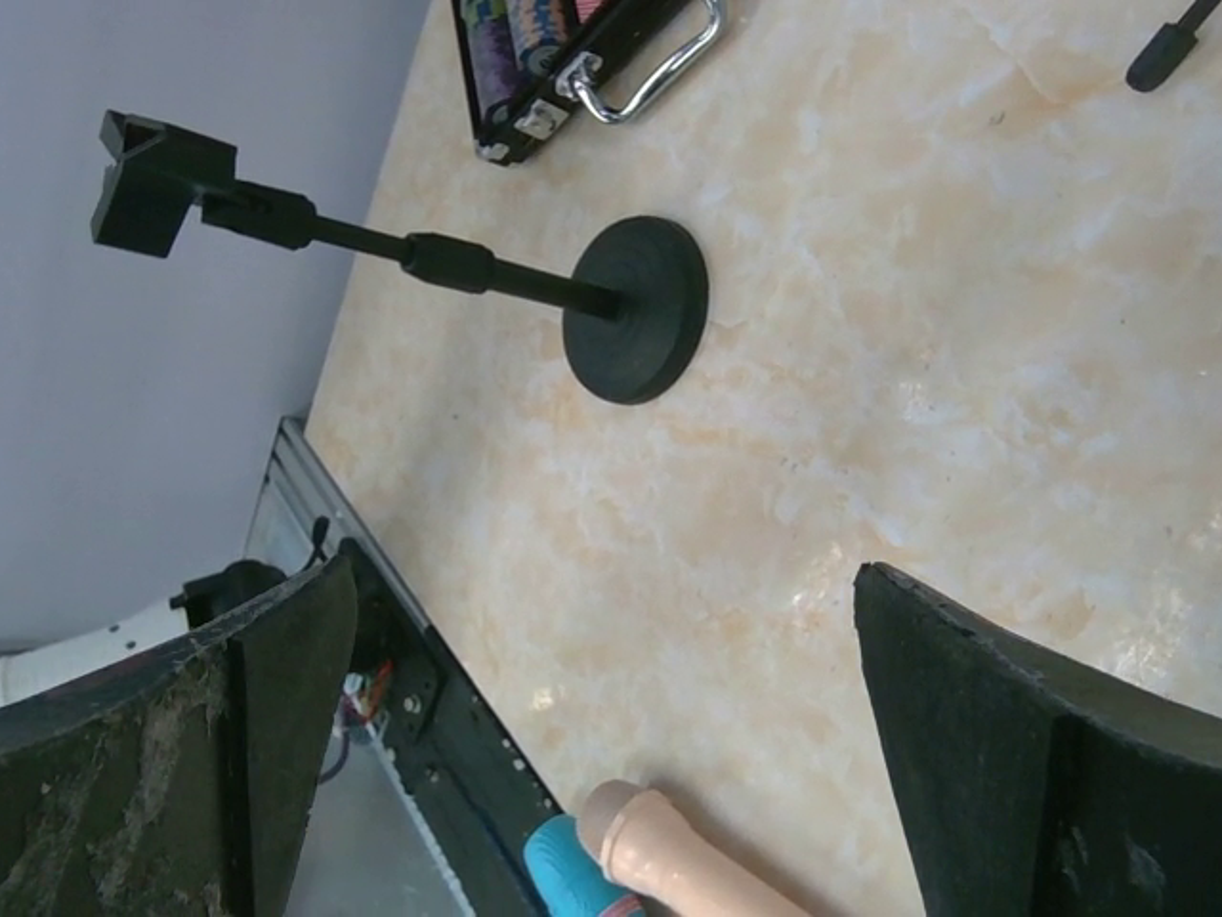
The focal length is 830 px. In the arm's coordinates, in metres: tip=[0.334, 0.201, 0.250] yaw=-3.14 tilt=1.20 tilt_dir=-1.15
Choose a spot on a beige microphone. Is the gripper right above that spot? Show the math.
Beige microphone: pixel (657, 858)
Spot straight below the gripper: (1057, 586)
Offset right in the picture ≈ -0.183 m
Offset up in the picture ≈ -0.131 m
Picture right, in the arm's axes = (cos(yaw), sin(yaw)) = (cos(-3.14), sin(-3.14)) = (-1.000, -0.002)
Picture up, in the arm's axes = (-sin(yaw), cos(yaw)) = (0.002, -1.000)
Move = offset right × picture right + offset up × picture up = -0.183 × (-1.000, -0.002) + (-0.131) × (0.002, -1.000) = (0.183, 0.131) m
New position = tip + move = (0.334, 0.201) + (0.183, 0.131) = (0.517, 0.332) m
Distance to move = √(0.183² + 0.131²) = 0.225 m
Lined up (within 0.02 m)? 0.225 ≥ 0.02, so no
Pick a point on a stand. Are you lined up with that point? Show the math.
Stand: pixel (634, 297)
Spot straight below the gripper: (1057, 586)
Offset right in the picture ≈ -0.209 m
Offset up in the picture ≈ 0.164 m
Picture right, in the arm's axes = (cos(yaw), sin(yaw)) = (cos(-3.14), sin(-3.14)) = (-1.000, -0.002)
Picture up, in the arm's axes = (-sin(yaw), cos(yaw)) = (0.002, -1.000)
Move = offset right × picture right + offset up × picture up = -0.209 × (-1.000, -0.002) + 0.164 × (0.002, -1.000) = (0.209, -0.164) m
New position = tip + move = (0.334, 0.201) + (0.209, -0.164) = (0.543, 0.037) m
Distance to move = √(0.209² + (-0.164)²) = 0.266 m
Lined up (within 0.02 m)? 0.266 ≥ 0.02, so no
